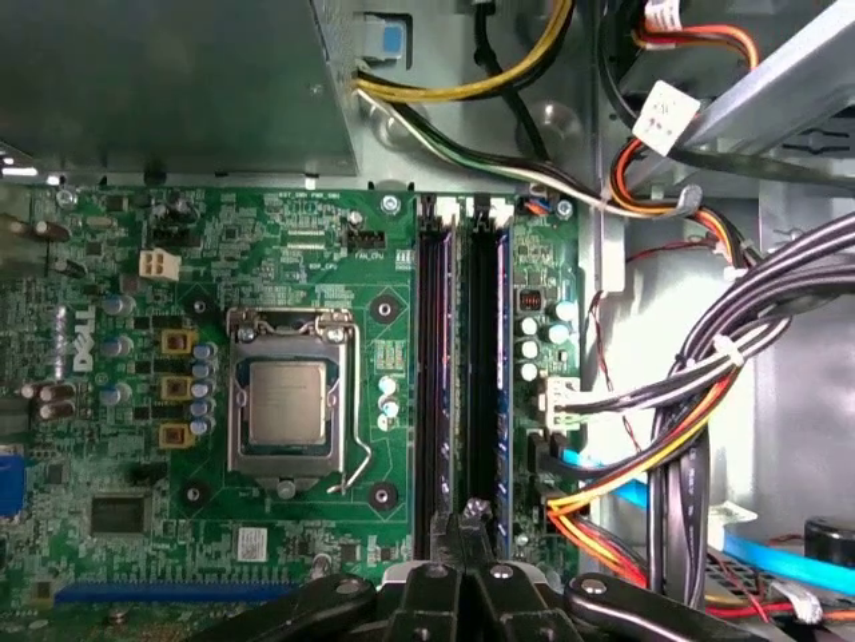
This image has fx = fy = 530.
1. Does the width of the CPU socket exceed 8 cm? Write 1 for yes and 0 for no.
0
2. Camera stays still; the motherboard at 242,417 moves. Right or left to be horizontally centred?
Right.
3. For horizontal centring in the photo, must the CPU socket travel left or right?
Right.
